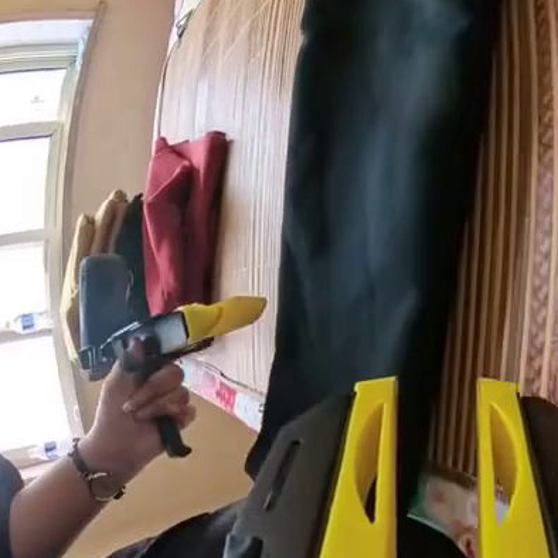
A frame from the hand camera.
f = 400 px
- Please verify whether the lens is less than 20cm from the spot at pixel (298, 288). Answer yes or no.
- no
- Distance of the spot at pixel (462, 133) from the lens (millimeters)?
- about 213mm
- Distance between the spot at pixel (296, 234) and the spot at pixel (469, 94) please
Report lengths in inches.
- about 7in
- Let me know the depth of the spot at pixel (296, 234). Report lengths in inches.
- about 14in
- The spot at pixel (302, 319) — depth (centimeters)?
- about 36cm
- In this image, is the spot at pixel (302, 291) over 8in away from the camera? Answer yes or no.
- yes
